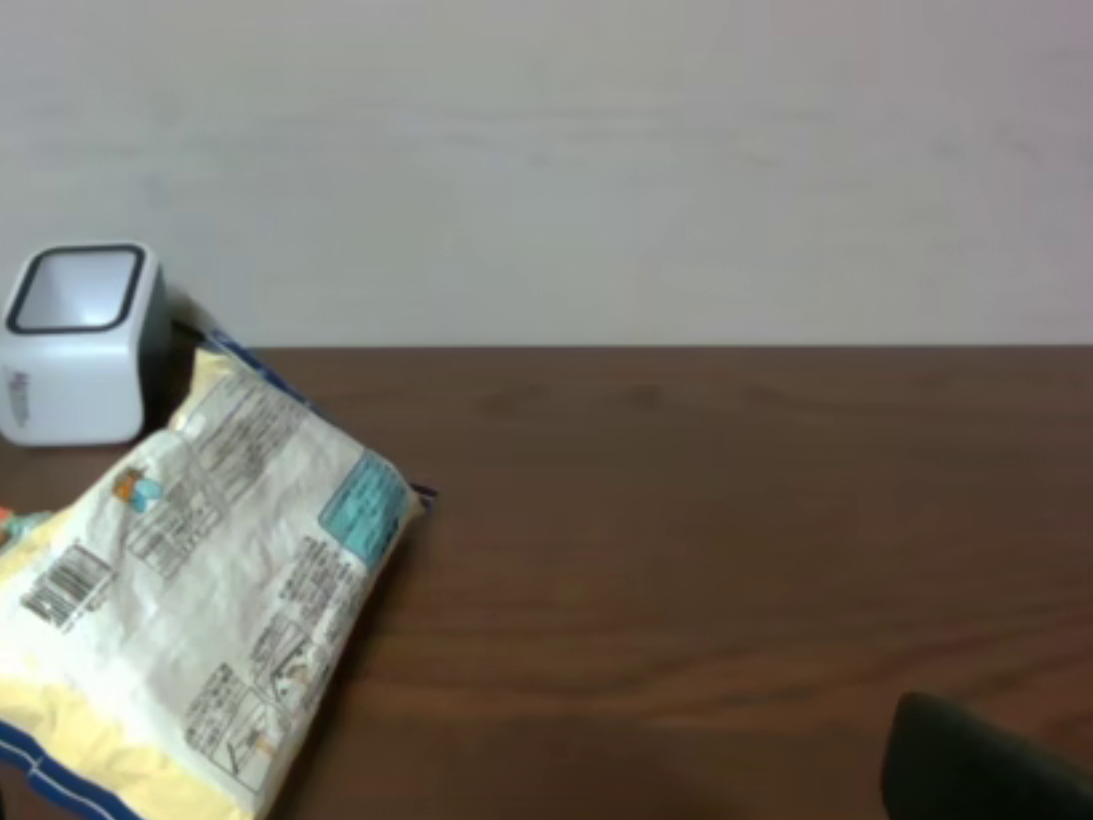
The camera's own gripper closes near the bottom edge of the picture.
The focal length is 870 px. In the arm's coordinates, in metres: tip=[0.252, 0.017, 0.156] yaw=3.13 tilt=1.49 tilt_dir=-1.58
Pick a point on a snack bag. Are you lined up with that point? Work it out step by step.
Snack bag: at (134, 645)
Spot straight below the gripper: below the image
Gap right in the image ≈ -0.090 m
Gap up in the image ≈ 0.136 m
Image right, in the arm's axes = (cos(yaw), sin(yaw)) = (cos(3.13), sin(3.13)) = (-1.000, 0.012)
Image up, in the arm's axes = (-sin(yaw), cos(yaw)) = (-0.012, -1.000)
Move = gap right × image right + gap up × image up = -0.090 × (-1.000, 0.012) + 0.136 × (-0.012, -1.000) = (0.088, -0.137) m
Goal = tip + move = (0.252, 0.017) + (0.088, -0.137) = (0.340, -0.120) m
Length of the move = √(0.088² + (-0.137)²) = 0.163 m
Lined up (within 0.02 m)? 0.163 ≥ 0.02, so no
